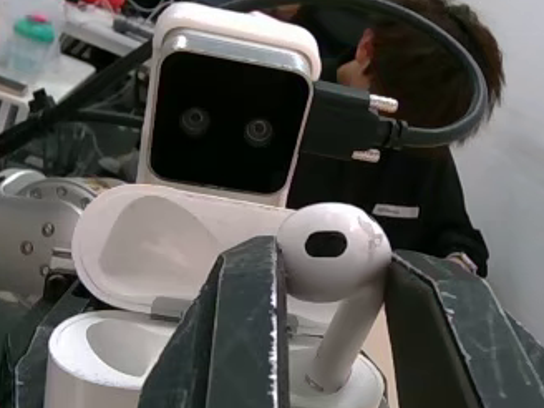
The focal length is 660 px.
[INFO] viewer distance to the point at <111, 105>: 24 centimetres
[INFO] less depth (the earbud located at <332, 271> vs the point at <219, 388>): The point at <219, 388>
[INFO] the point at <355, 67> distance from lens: 112 centimetres
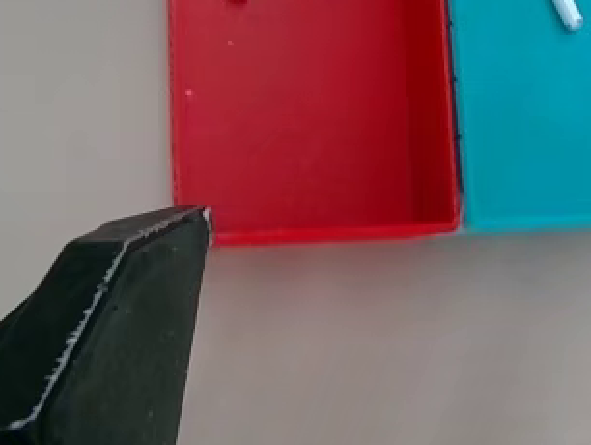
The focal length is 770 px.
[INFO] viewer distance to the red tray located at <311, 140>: 23 centimetres
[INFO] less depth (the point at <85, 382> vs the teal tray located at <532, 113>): The point at <85, 382>
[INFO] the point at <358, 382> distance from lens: 22 centimetres
